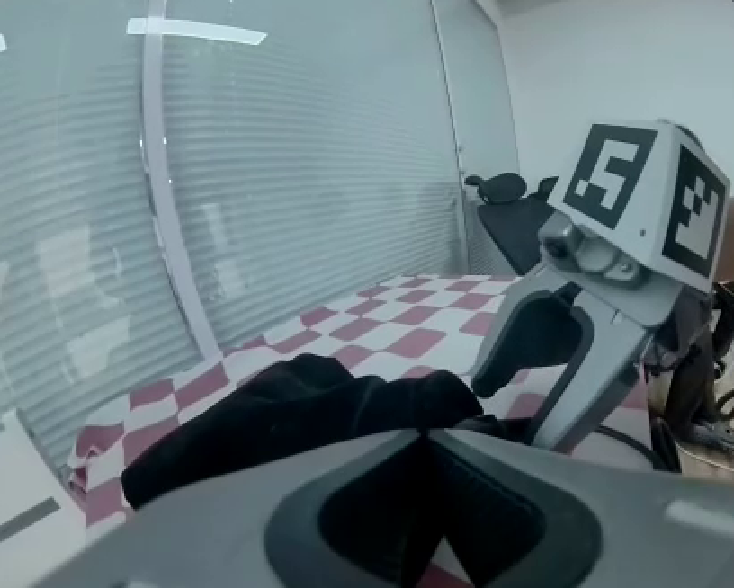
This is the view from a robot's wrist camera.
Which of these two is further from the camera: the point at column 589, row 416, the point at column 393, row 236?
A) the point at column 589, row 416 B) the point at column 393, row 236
B) the point at column 393, row 236
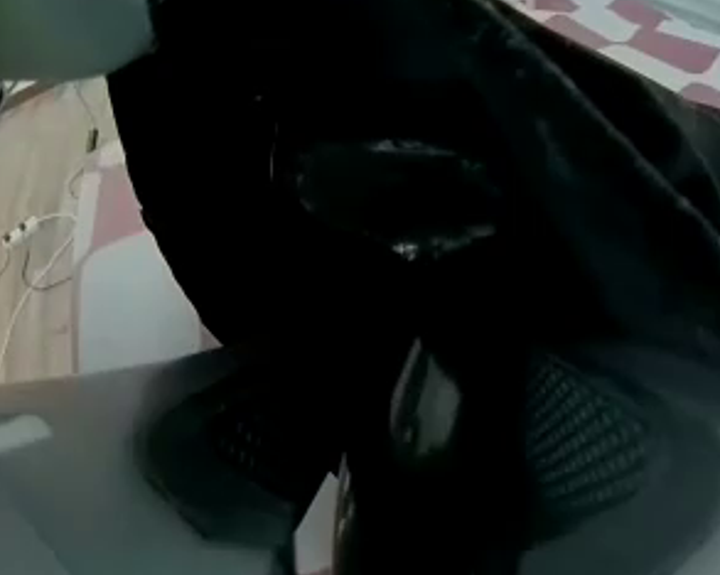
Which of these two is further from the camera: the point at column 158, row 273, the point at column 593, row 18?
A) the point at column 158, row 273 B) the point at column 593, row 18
B) the point at column 593, row 18
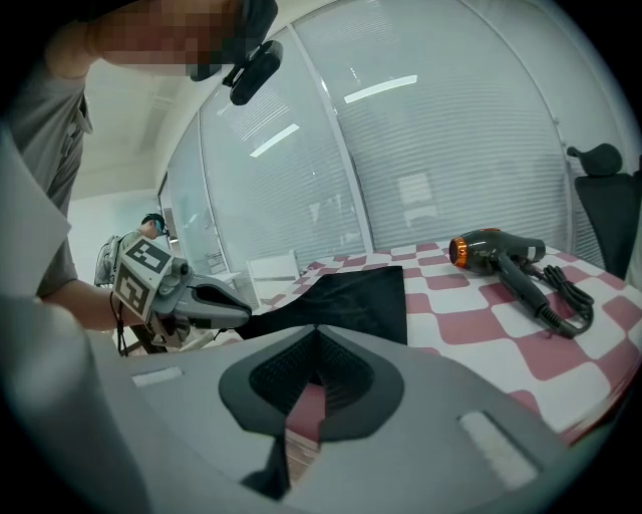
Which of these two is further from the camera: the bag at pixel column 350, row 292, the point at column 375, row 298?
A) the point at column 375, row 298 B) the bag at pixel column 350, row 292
B) the bag at pixel column 350, row 292
